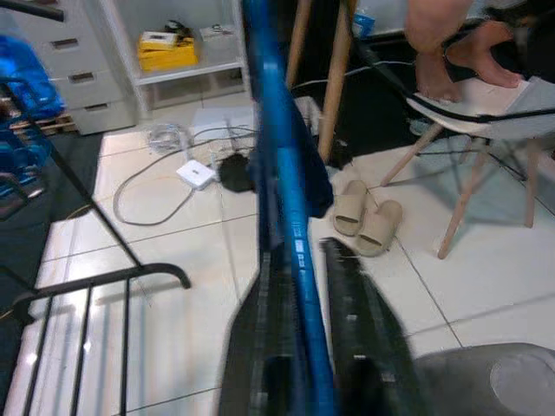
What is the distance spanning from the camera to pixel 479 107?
89.6 cm

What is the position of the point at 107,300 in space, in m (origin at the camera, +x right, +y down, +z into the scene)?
(-0.531, 0.284, 1.055)

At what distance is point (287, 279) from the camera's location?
0.265 feet

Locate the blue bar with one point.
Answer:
(291, 225)

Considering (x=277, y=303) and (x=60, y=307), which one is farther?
(x=60, y=307)

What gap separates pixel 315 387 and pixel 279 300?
26 mm

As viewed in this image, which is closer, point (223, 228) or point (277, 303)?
point (277, 303)

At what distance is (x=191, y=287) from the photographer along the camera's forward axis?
1078mm

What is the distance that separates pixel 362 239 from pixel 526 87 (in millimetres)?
573

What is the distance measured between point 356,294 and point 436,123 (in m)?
1.059

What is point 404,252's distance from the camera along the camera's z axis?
43.25 inches

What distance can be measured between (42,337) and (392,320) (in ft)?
3.589

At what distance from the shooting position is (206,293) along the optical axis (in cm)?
106.6

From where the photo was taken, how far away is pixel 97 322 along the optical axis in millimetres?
1009

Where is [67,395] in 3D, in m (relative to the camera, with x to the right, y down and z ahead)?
(-0.553, 0.485, 0.891)

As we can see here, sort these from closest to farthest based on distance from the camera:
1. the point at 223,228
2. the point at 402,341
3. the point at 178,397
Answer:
1. the point at 402,341
2. the point at 178,397
3. the point at 223,228

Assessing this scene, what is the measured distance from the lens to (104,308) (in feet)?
3.412

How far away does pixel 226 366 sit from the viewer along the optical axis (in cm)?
7.0
